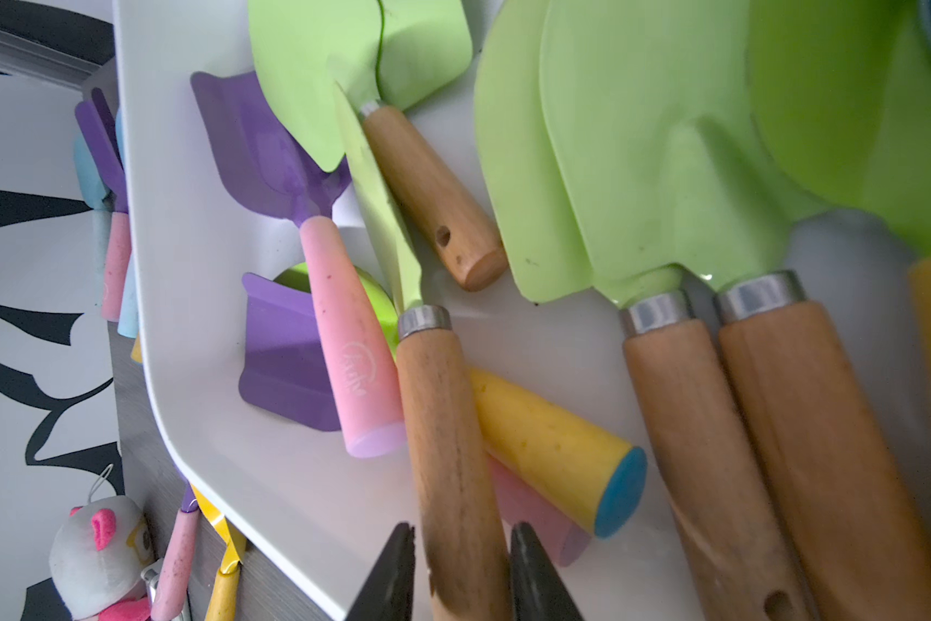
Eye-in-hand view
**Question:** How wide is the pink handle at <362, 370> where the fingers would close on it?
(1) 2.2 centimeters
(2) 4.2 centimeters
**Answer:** (1) 2.2 centimeters

